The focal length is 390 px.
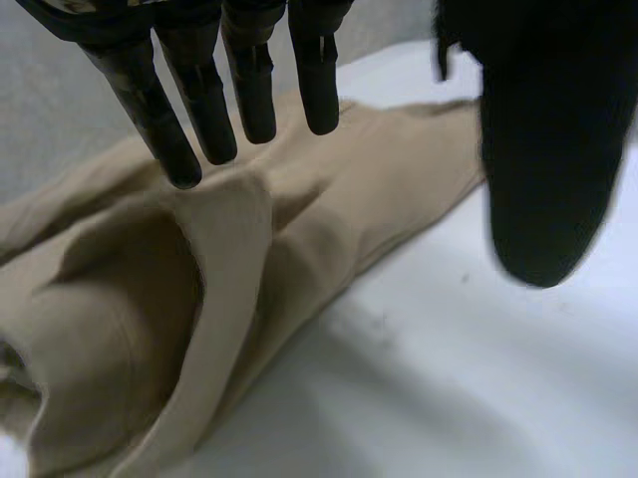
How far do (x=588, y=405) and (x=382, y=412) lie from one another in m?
0.110

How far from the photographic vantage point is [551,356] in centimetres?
23.4

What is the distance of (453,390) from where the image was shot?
0.746ft

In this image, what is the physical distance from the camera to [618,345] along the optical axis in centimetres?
23.0

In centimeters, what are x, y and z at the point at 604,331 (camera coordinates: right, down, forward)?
(17.5, 5.5, 23.9)

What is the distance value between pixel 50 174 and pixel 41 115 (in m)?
0.095

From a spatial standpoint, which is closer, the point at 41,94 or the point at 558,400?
the point at 558,400

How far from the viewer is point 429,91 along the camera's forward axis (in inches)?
24.73

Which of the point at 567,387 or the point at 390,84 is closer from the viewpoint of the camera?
the point at 567,387

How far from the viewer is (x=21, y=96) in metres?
0.597

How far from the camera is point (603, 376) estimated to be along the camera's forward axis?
0.713ft

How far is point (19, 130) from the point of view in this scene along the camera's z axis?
0.609 meters

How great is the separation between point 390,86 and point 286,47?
269mm

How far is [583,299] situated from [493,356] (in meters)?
0.080

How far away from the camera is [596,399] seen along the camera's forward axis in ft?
0.684

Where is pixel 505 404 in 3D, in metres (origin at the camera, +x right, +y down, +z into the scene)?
(0.103, 0.090, 0.215)

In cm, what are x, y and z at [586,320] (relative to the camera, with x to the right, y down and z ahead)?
(17.0, 5.0, 24.8)

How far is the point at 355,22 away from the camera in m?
0.887

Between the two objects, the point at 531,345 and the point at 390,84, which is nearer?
the point at 531,345

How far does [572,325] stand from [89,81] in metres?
0.741

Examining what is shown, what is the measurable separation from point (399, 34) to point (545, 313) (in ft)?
2.986
